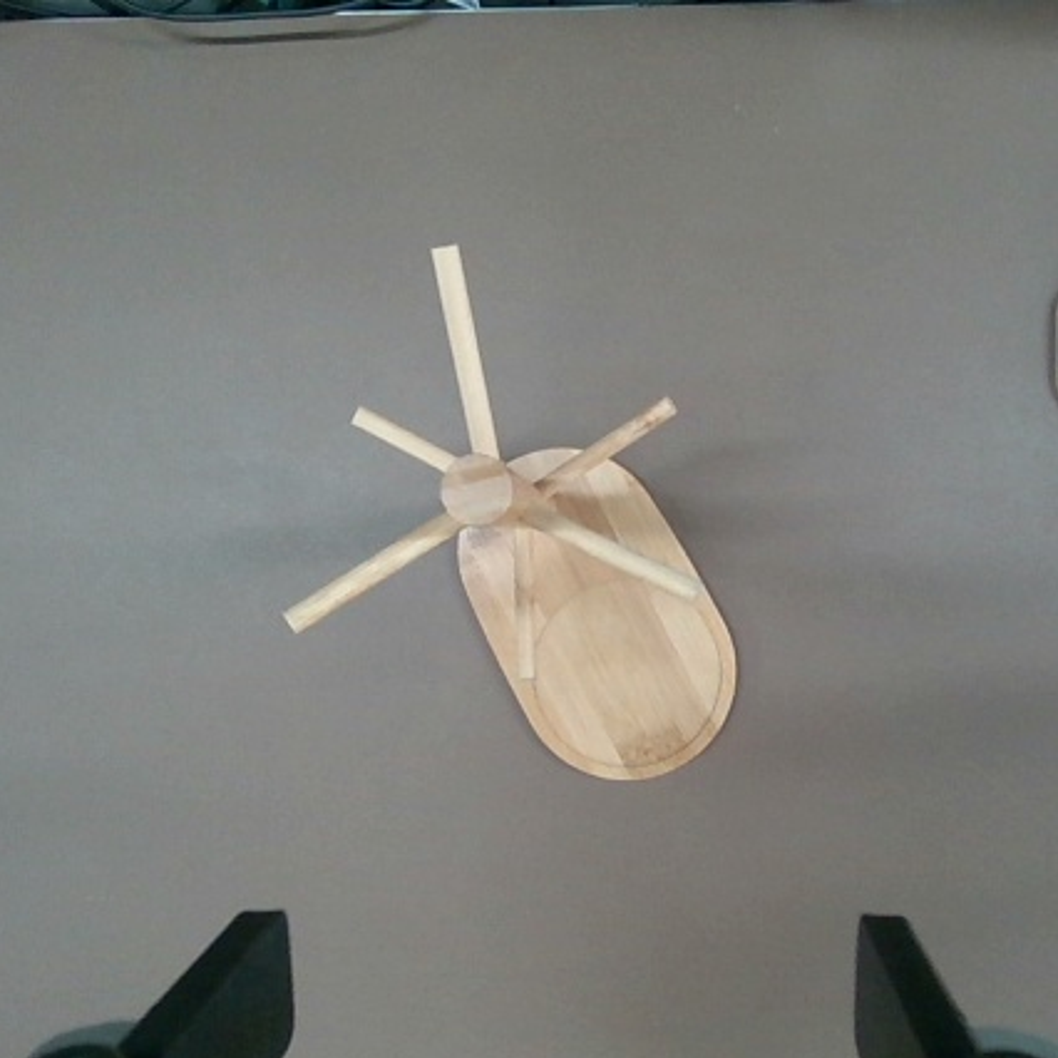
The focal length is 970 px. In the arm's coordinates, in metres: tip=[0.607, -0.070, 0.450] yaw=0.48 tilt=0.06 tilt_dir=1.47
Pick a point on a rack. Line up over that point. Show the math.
Rack: at (602, 644)
Where the gripper would land: (596, 678)
Gap right in the picture ≈ 0.004 m
Gap up in the picture ≈ 0.021 m
Picture right, in the arm's axes = (cos(yaw), sin(yaw)) = (cos(0.48), sin(0.48)) = (0.887, 0.462)
Picture up, in the arm's axes = (-sin(yaw), cos(yaw)) = (-0.462, 0.887)
Move = gap right · picture right + gap up · picture up = 0.004 · (0.887, 0.462) + 0.021 · (-0.462, 0.887) = (-0.006, 0.020) m
Goal = tip + move = (0.607, -0.070) + (-0.006, 0.020) = (0.601, -0.050) m
Length of the move = √((-0.006)² + 0.020²) = 0.021 m
Lined up before moving (within 0.02 m)? 0.021 ≥ 0.02, so no
